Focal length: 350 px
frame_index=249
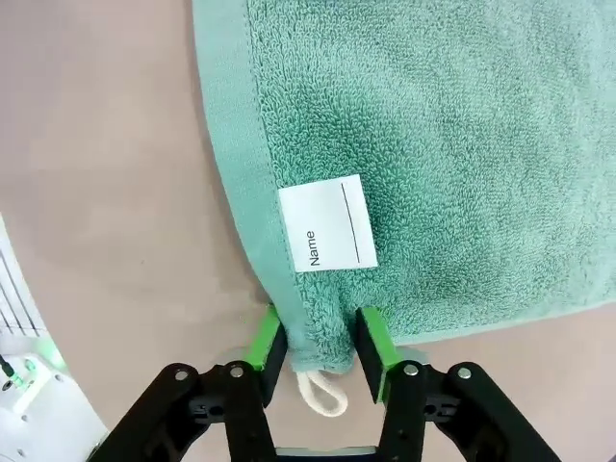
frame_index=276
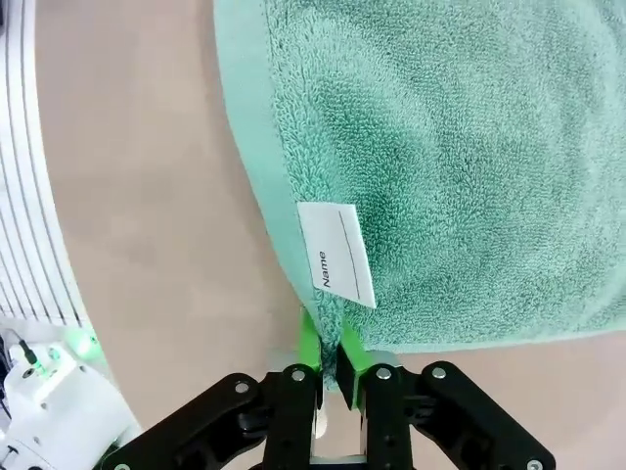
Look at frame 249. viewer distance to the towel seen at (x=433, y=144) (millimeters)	120
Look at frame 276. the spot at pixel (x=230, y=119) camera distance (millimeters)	121
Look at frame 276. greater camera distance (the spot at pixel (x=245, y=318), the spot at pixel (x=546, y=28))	spot at pixel (x=245, y=318)
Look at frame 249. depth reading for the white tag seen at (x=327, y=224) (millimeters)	127
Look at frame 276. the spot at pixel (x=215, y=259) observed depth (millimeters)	154
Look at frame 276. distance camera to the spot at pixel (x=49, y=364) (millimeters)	335
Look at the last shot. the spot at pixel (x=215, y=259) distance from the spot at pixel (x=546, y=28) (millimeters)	170
